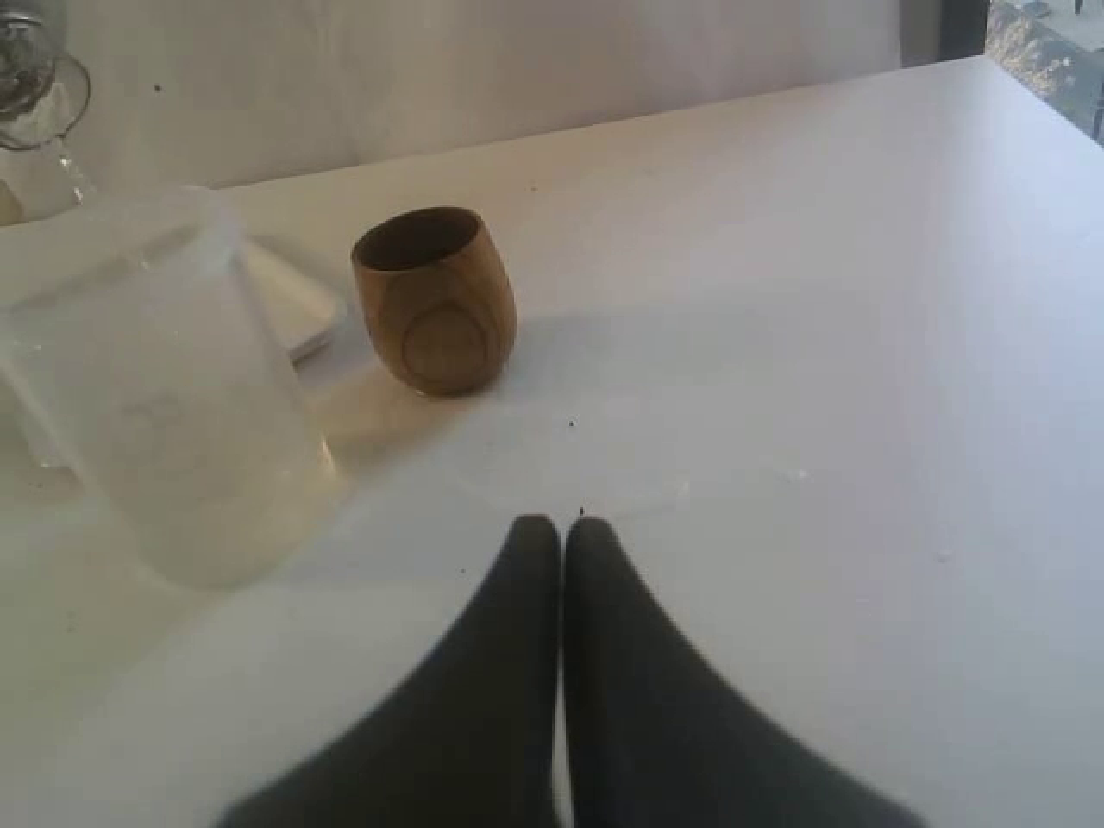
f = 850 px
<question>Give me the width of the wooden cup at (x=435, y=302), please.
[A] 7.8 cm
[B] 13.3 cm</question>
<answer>A</answer>
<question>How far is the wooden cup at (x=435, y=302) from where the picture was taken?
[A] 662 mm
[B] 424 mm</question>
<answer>B</answer>
